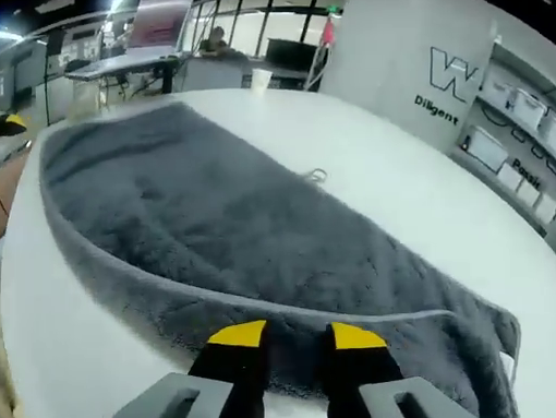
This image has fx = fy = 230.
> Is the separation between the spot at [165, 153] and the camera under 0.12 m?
No
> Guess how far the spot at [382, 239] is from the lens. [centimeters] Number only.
22.9
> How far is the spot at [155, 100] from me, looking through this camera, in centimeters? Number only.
51.2
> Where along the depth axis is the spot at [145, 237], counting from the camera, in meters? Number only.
0.172
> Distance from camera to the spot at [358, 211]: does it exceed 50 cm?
No
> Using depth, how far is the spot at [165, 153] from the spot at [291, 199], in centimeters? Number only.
18.3
